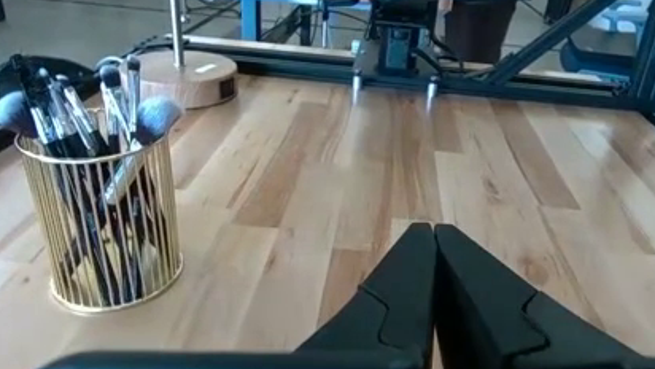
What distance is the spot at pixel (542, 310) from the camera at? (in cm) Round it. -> 7 cm
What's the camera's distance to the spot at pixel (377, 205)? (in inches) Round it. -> 18 in
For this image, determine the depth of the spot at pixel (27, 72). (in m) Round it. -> 0.30 m
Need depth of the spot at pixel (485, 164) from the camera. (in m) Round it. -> 0.53 m
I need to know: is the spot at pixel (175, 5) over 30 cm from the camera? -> yes
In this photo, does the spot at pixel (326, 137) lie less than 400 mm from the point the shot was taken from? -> no
